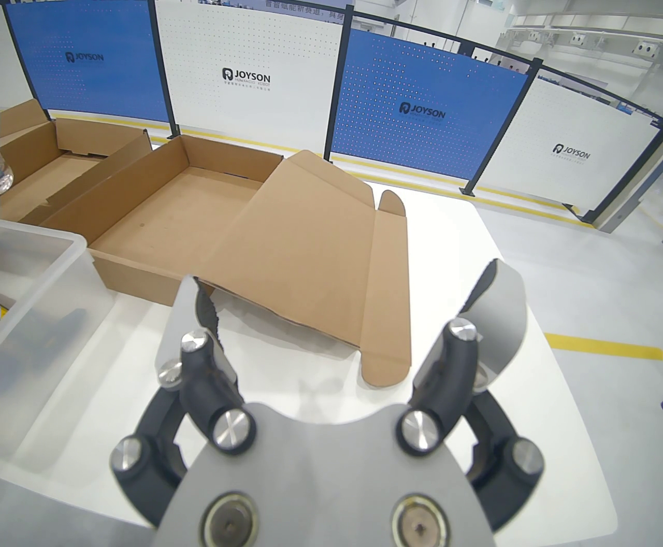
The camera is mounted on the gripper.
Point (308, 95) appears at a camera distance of 205.4 centimetres.
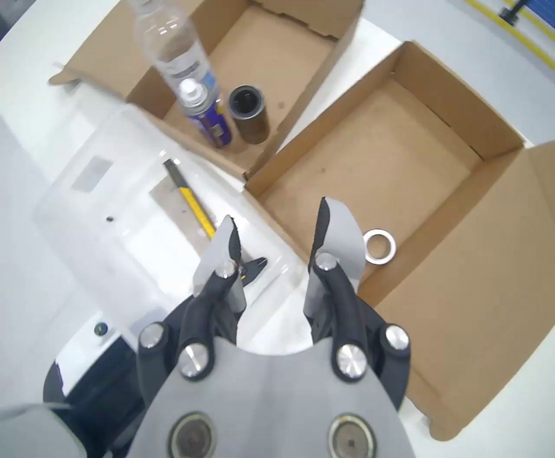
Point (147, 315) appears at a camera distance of 27.4 centimetres.
